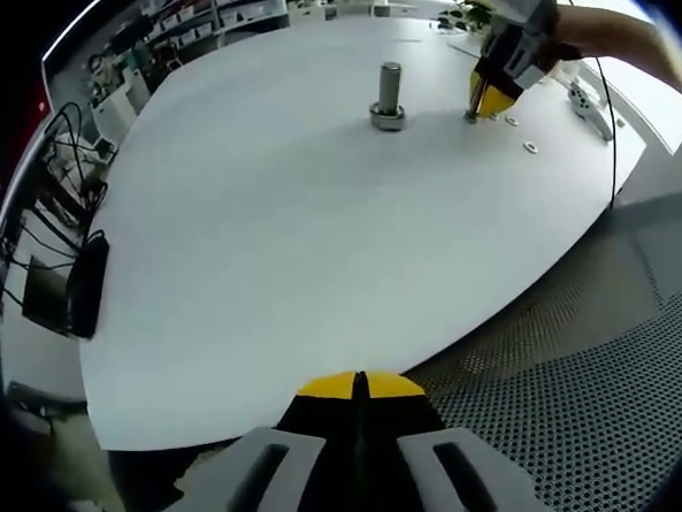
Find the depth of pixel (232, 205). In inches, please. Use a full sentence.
Looking through the camera, pixel (232, 205) is about 7.4in away.
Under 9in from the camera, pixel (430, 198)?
yes
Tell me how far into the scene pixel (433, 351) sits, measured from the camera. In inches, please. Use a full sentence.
Looking through the camera, pixel (433, 351) is about 5.0in away.
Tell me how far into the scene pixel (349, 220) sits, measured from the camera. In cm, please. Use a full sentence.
From the viewpoint of this photo, pixel (349, 220) is 17.0cm away.
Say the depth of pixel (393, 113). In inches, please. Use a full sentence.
The distance between the lens and pixel (393, 113) is 7.9in.
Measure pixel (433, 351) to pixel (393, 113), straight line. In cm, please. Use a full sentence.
The estimated distance from pixel (393, 113) to pixel (433, 351) is 20.6cm.
